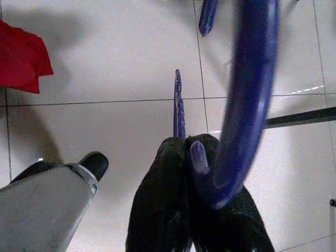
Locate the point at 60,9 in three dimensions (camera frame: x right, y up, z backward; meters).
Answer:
(-0.299, 0.316, -0.590)

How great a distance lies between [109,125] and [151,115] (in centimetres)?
12.8

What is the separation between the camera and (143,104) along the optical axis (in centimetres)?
63.6

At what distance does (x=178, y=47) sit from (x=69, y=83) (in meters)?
0.351

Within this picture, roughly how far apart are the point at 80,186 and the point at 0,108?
1.463 ft

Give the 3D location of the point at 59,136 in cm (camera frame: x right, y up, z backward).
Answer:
(-29.3, -3.7, -57.2)

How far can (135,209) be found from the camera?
2.37 inches

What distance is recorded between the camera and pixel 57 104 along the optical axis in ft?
1.878

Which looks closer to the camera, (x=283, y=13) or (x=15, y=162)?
(x=15, y=162)

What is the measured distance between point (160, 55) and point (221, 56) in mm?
219

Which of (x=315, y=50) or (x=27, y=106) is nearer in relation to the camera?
(x=27, y=106)

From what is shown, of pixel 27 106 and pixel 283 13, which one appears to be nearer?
pixel 27 106

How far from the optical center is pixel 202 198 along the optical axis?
0.061 m

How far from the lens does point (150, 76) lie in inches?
25.60

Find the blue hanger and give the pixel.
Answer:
(246, 105)

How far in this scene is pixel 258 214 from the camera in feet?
0.197

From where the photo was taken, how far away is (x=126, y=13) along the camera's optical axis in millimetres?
647

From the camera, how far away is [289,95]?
824 millimetres
